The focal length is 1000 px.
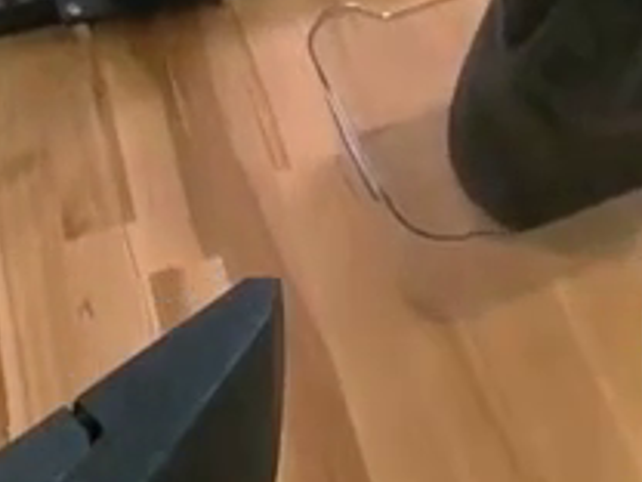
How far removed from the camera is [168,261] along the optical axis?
61.2cm

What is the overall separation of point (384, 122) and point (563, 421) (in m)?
0.227

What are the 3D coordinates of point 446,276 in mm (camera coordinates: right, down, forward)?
(75, 20, 594)

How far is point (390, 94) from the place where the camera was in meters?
0.670

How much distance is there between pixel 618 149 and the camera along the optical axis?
54.4cm

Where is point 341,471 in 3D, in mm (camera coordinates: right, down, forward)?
(12, 119, 540)

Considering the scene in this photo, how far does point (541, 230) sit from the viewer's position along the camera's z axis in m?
0.605

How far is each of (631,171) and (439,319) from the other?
13.7cm

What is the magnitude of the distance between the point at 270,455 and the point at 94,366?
499 millimetres

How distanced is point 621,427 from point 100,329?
0.296 metres

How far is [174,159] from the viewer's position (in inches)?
25.67

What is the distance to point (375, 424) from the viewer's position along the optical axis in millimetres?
552

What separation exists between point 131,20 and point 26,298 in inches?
8.85

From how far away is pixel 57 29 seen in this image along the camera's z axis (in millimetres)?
720

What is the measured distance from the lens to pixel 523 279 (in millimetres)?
589

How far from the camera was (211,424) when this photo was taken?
76 millimetres

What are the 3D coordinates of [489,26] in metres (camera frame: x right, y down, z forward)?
(0.099, -0.126, 0.576)
